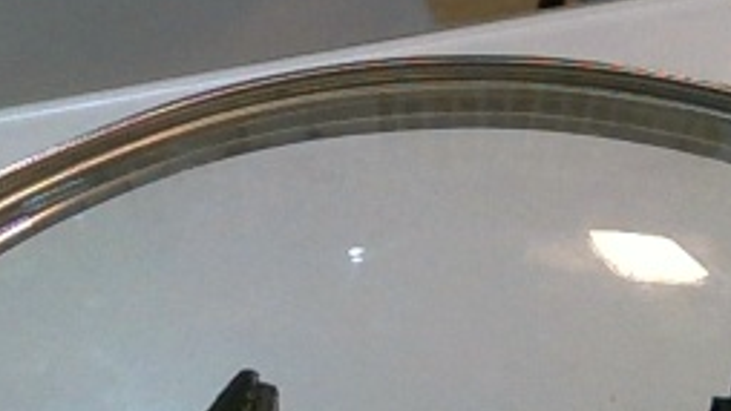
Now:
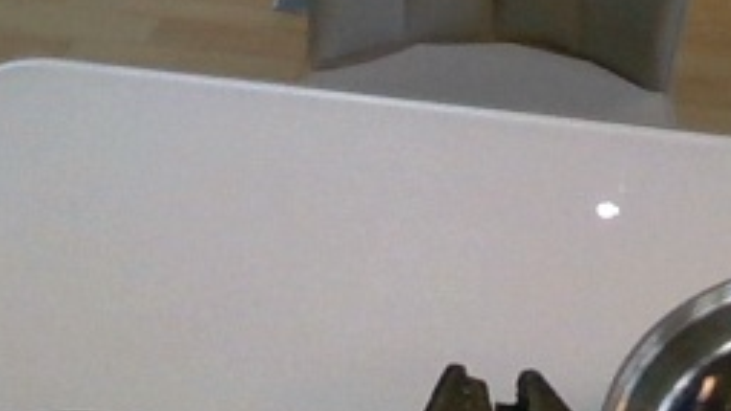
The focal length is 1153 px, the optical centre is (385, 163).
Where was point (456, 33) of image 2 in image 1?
out of view
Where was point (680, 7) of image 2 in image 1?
out of view
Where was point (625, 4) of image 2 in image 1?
out of view
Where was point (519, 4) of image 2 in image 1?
out of view
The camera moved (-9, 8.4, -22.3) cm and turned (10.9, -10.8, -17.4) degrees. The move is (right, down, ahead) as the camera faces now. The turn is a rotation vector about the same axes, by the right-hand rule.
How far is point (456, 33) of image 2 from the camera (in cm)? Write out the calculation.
In image 1: out of view, so can't triangulate
Depth ≈ 150.4 cm
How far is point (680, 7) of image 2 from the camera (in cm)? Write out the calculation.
In image 1: out of view, so can't triangulate
Depth ≈ 135.6 cm
